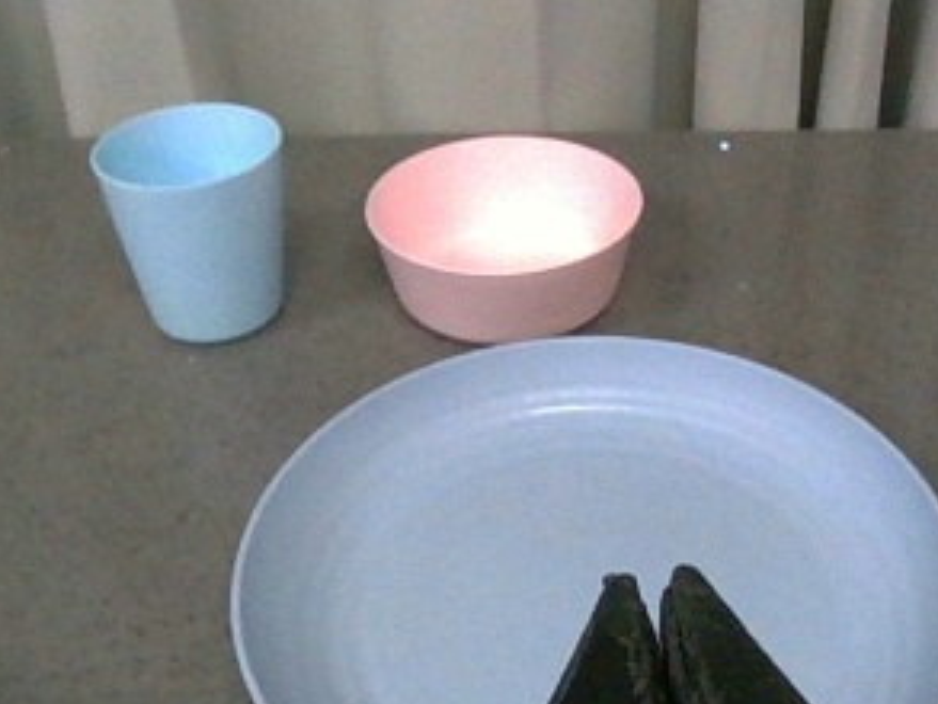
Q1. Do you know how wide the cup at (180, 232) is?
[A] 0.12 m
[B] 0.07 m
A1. B

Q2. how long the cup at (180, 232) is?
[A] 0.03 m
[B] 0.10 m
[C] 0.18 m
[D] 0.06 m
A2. B

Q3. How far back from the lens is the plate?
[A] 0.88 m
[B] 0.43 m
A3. B

